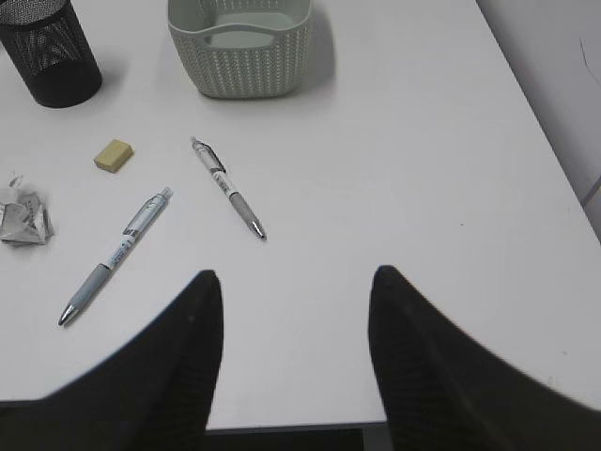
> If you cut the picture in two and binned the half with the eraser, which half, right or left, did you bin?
left
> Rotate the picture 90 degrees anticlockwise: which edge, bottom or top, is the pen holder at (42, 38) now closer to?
bottom
